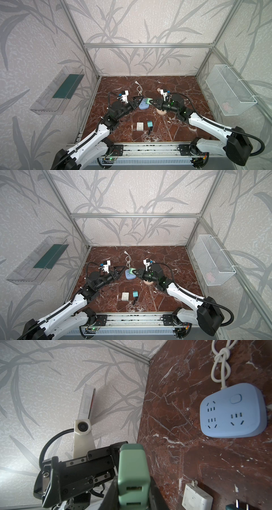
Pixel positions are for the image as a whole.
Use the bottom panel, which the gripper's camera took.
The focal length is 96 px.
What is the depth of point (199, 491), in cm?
23.6
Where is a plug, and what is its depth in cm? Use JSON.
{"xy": [133, 467], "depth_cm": 8.1}
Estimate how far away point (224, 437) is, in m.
0.207
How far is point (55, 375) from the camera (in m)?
0.568
